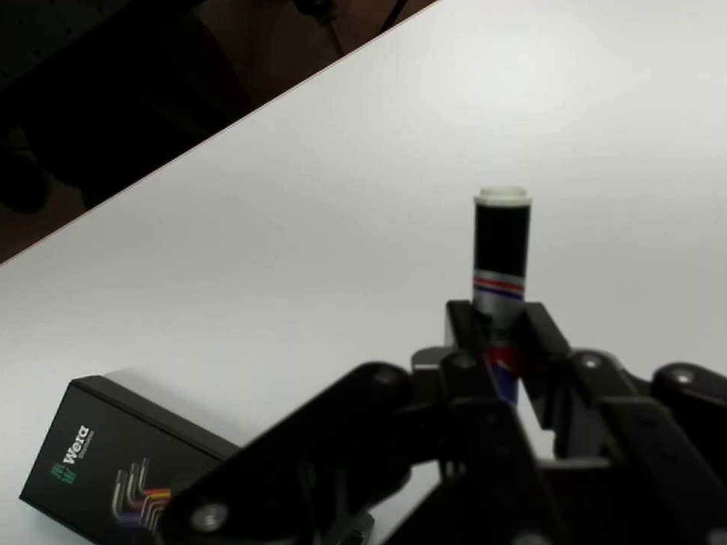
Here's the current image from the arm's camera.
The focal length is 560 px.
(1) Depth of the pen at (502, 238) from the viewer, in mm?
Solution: The depth is 151 mm.
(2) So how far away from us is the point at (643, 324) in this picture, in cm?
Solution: Around 37.6 cm.
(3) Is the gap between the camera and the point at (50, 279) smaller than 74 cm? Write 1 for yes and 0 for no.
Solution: 1
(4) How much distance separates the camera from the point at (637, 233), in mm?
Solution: 383 mm.
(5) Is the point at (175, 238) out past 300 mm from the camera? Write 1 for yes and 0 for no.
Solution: 1
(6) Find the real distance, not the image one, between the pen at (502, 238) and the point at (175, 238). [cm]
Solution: approx 35.6 cm
